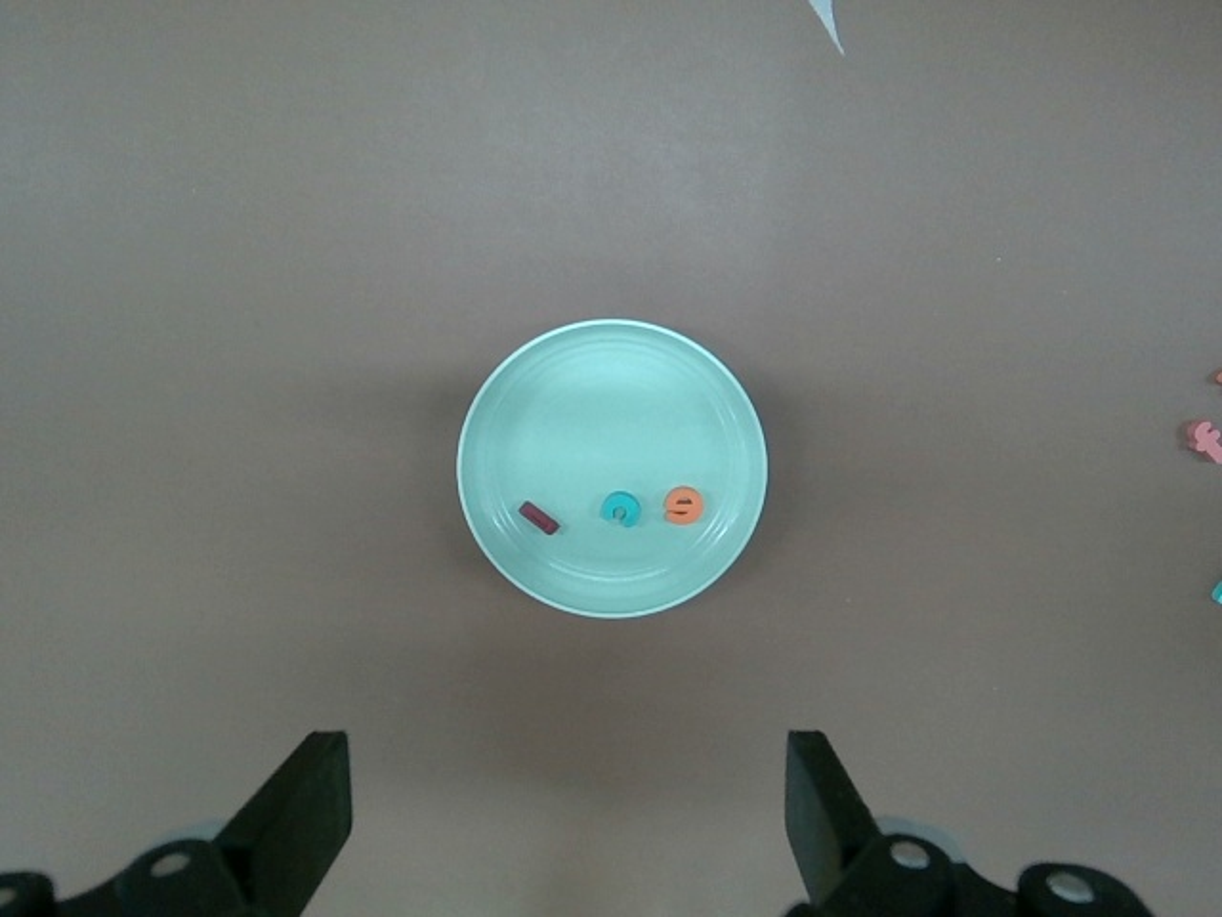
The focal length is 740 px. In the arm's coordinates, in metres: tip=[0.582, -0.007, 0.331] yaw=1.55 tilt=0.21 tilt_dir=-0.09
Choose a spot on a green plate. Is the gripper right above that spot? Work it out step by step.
Green plate: at (608, 405)
Spot straight below the gripper: (607, 413)
Error right in the image ≈ 0.000 m
Error up in the image ≈ 0.005 m
Image right, in the arm's axes = (cos(yaw), sin(yaw)) = (cos(1.55), sin(1.55)) = (0.021, 1.000)
Image up, in the arm's axes = (-sin(yaw), cos(yaw)) = (-1.000, 0.021)
Move = error right × image right + error up × image up = 0.000 × (0.021, 1.000) + 0.005 × (-1.000, 0.021) = (-0.005, 0.000) m
Goal = tip + move = (0.582, -0.007) + (-0.005, 0.000) = (0.577, -0.007) m
Length of the move = √((-0.005)² + 0.000²) = 0.005 m
Lined up (within 0.02 m)? 0.005 < 0.02, so yes
